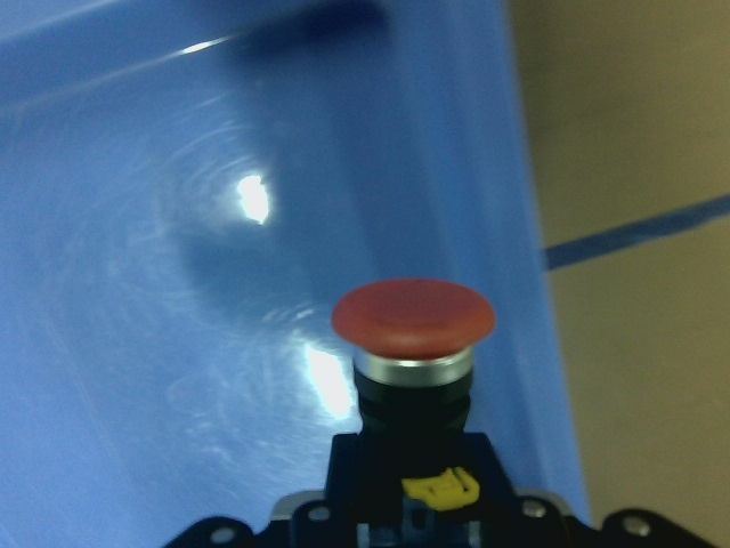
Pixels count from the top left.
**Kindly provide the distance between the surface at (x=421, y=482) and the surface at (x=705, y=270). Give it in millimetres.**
161 mm

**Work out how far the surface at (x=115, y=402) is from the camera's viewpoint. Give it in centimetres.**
20.8 cm

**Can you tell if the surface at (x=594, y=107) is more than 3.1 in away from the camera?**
yep

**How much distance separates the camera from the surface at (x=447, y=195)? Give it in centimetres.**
18.9 cm

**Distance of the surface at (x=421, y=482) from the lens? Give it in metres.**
0.125 m

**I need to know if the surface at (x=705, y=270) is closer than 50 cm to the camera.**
yep

